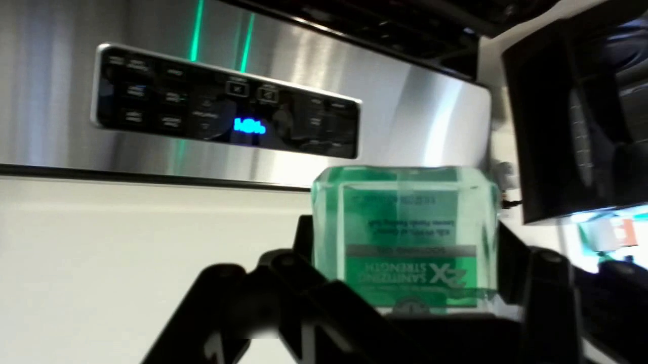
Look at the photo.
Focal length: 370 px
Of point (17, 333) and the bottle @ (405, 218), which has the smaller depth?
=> The bottle @ (405, 218).
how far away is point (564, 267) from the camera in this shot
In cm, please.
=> About 11.6cm.
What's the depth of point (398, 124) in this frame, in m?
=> About 0.458m.
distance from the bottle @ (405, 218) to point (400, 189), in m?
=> About 0.010m.
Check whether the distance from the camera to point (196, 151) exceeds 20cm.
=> Yep.
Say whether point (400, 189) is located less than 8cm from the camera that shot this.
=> Nope.
